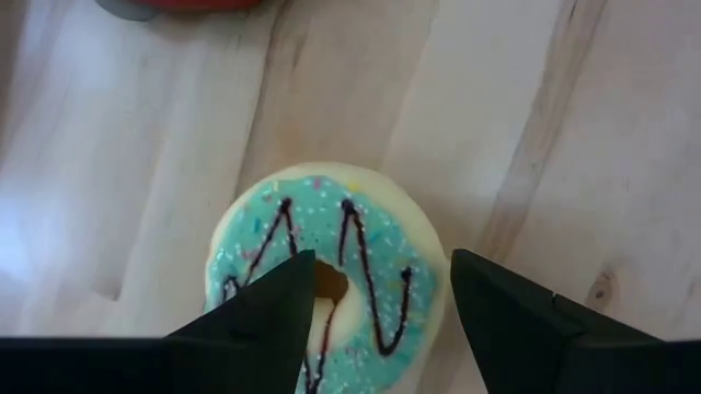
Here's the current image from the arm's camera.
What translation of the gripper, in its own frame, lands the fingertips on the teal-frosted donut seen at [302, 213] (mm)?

left: 26mm / up: 14mm / forward: 4mm

